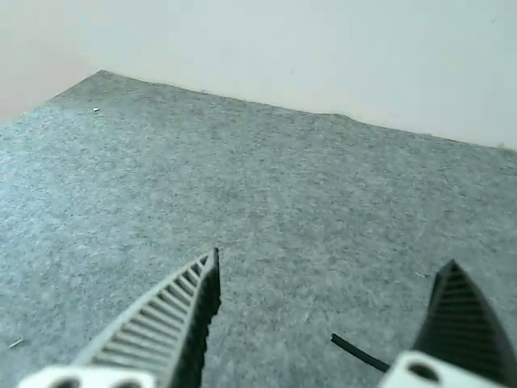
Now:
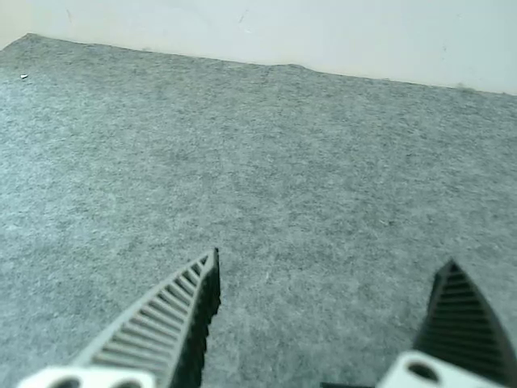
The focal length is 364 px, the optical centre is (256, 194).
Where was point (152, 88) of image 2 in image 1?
[207, 128]
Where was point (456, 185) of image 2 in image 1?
[494, 245]
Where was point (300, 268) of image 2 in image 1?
[338, 311]
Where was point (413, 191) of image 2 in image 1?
[450, 247]
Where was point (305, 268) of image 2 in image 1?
[342, 312]
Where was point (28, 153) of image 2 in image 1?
[97, 179]
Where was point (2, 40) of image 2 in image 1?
[76, 72]
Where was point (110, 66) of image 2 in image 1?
[171, 105]
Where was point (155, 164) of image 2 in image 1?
[208, 199]
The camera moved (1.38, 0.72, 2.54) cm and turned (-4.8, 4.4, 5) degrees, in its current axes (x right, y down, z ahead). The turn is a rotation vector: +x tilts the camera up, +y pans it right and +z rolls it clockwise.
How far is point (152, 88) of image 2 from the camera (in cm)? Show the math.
In image 1: (207, 128)
Lens distortion: small
Corrected for the turn = (207, 128) rotated by (4.8, -4.4, -5) degrees = (170, 101)
Disparity in x = 170 - 152 = 18 px
Pixels from centre = 170 - 256 = -86 px
Depth = (focal length × move right - pixels from centre × move ahead) / disparity = (364 × 1.38 - (-86) × 2.54) / 18 = (502.32 - (-218.44)) / 18 = 720.76 / 18 = 40.0 cm
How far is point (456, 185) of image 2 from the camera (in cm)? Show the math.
In image 1: (494, 245)
Lens distortion: small
Corrected for the turn = (494, 245) rotated by (4.8, -4.4, -5) degrees = (457, 194)
Disparity in y = 194 - 185 = 9 px, too small to triangulate
Estimated depth ≈ 29.5 cm
